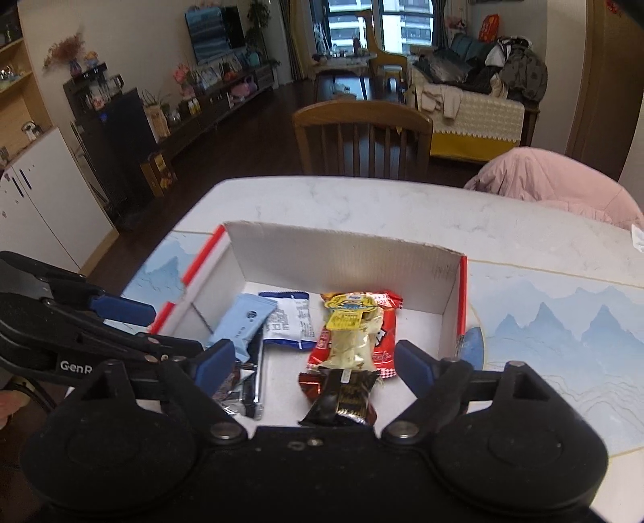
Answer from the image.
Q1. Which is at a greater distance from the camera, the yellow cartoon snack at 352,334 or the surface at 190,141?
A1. the surface at 190,141

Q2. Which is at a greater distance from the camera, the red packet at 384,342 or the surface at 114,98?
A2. the surface at 114,98

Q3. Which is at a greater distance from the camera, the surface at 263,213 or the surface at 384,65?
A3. the surface at 384,65

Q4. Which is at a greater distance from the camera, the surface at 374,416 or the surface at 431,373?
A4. the surface at 374,416

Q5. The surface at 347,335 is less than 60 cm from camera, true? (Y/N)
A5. Y

